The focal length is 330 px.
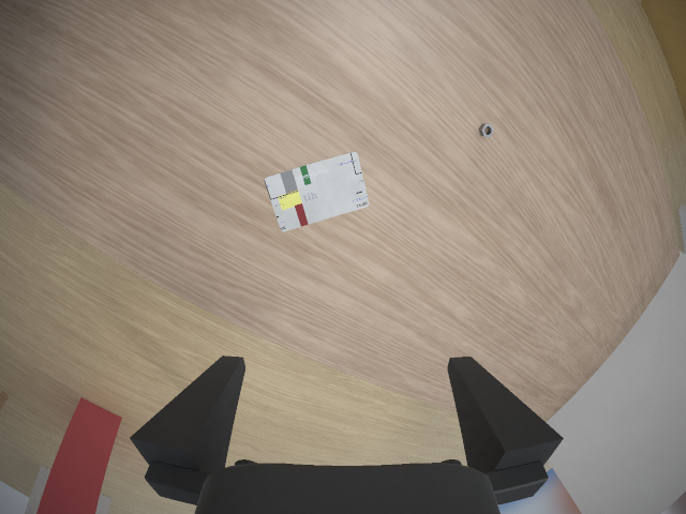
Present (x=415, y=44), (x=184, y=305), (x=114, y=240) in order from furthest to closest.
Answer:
(x=184, y=305) → (x=114, y=240) → (x=415, y=44)

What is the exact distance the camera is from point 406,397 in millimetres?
1545

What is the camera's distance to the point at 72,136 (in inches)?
8.60

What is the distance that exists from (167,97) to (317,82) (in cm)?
12.9

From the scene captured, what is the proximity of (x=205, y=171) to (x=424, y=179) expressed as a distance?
204 millimetres

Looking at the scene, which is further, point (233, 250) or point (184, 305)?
point (184, 305)

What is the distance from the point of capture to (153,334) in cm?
112.3

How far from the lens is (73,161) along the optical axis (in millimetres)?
228

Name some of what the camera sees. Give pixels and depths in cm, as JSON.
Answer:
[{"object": "card", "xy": [317, 191], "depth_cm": 29.1}, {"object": "nut", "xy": [489, 130], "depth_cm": 29.1}]

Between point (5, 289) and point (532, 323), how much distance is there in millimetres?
1819

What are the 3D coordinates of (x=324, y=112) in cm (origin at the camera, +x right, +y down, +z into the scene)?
(-1.6, -12.3, 26.2)

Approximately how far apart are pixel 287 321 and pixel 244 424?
1389mm

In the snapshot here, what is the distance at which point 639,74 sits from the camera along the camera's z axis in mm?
994

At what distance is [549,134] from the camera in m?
0.307

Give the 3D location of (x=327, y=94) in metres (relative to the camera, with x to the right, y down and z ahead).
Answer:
(-0.013, -0.138, 0.256)

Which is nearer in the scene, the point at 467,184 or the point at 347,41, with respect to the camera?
the point at 347,41

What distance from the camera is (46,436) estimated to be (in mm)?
1296

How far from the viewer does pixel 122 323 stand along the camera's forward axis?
42.41 inches
